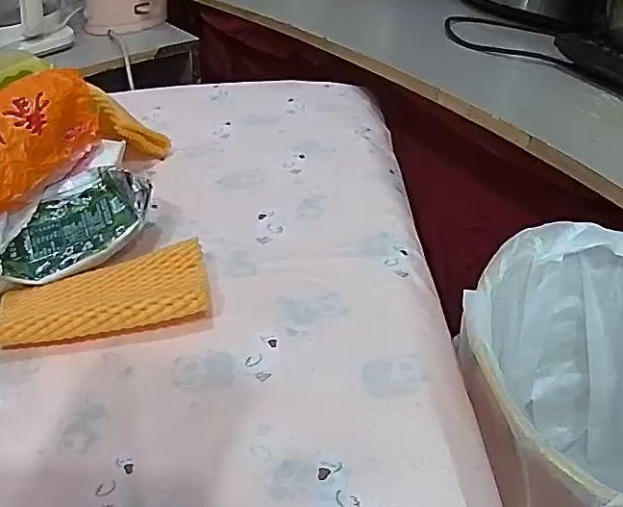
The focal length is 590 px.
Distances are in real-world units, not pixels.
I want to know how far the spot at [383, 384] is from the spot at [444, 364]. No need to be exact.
0.04 m.
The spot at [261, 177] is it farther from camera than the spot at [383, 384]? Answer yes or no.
Yes.
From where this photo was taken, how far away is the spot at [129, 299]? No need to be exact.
0.34 m.
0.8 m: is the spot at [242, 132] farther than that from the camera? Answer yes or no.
No.
